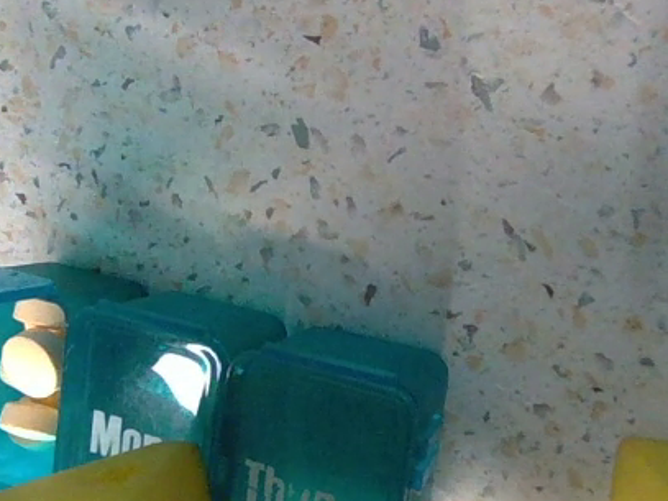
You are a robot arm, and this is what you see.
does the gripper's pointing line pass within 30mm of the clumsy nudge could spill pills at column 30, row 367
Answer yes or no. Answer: no
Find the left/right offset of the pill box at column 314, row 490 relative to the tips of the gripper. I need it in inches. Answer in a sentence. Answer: Measured sideways from the fingers, the position of the pill box at column 314, row 490 is 0.5in left.
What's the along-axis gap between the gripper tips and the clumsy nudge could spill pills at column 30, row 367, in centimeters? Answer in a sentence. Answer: The fingertips would draw even with the clumsy nudge could spill pills at column 30, row 367 after a forward move of 1.7cm.
